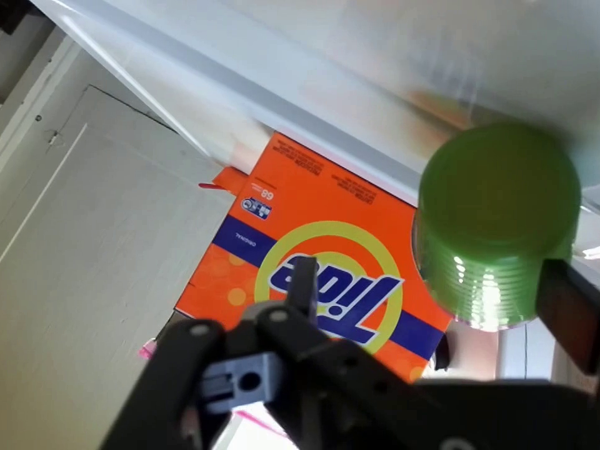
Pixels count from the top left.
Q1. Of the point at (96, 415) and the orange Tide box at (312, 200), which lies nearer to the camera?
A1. the orange Tide box at (312, 200)

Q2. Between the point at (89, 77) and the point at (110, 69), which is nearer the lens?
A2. the point at (110, 69)

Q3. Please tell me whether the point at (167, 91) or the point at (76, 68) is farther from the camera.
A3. the point at (76, 68)

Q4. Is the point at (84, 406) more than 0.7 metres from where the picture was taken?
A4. yes

